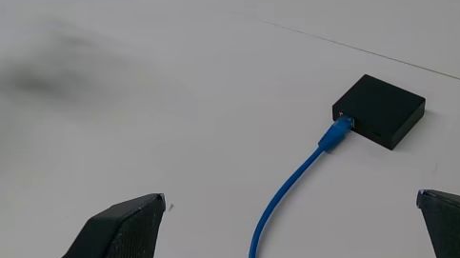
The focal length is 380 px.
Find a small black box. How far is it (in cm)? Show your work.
Pixel: (385, 110)
Edge pixels: (346, 93), (411, 126)
Size in the image = sqrt((411 - 346)^2 + (126 - 93)^2) = 73 px
True size: about 5.3 cm
Depth = focal length * true size / size in the image = 380 * 5.3 / 73 = 27.6 cm
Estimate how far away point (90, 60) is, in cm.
42.1
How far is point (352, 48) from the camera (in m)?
0.34
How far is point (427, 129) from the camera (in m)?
0.27
